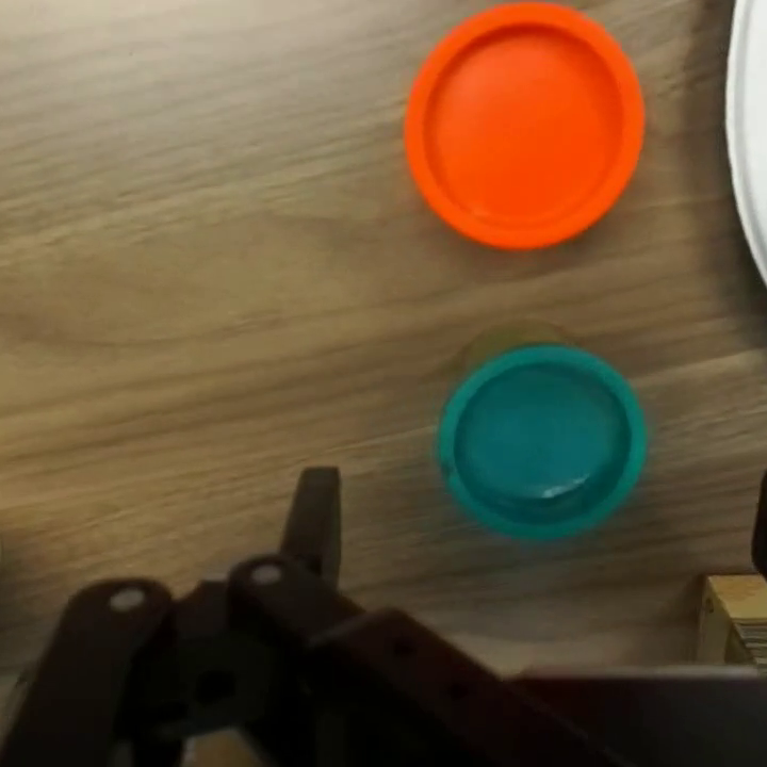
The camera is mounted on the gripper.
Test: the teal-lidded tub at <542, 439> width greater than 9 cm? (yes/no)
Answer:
No
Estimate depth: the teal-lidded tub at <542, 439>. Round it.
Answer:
22 cm
